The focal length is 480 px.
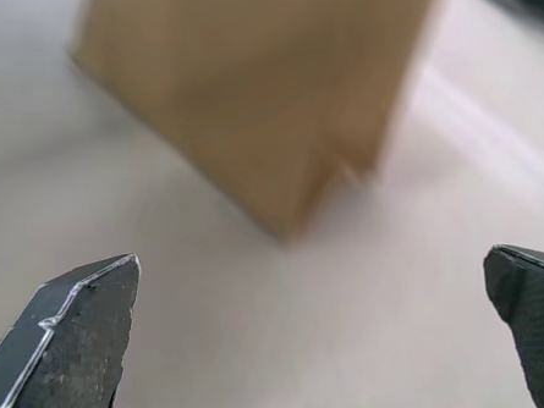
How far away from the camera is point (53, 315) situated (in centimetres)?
6.8

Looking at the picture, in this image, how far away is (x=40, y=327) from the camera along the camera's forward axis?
0.216ft

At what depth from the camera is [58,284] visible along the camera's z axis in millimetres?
76

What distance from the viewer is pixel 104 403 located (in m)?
0.080

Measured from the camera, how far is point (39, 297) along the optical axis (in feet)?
0.238

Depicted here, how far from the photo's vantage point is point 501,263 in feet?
0.320

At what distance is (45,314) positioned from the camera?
0.069 m
